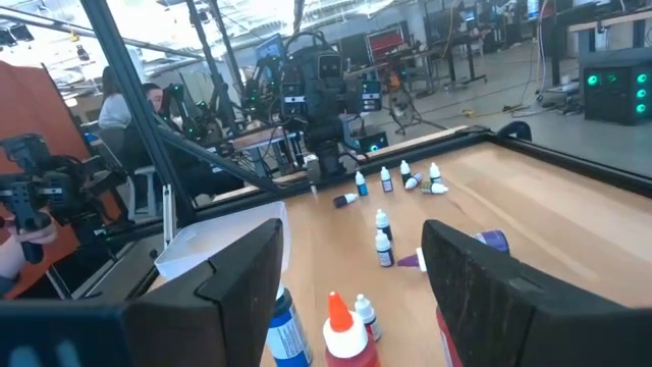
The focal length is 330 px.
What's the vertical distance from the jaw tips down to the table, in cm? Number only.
20.1

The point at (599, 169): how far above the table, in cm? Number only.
1.6

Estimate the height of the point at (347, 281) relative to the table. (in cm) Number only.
0.0

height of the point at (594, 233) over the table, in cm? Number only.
0.0

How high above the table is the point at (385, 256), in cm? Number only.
1.7

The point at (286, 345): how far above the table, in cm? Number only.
4.0

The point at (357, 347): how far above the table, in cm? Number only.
8.9

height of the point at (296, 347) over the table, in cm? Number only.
3.1

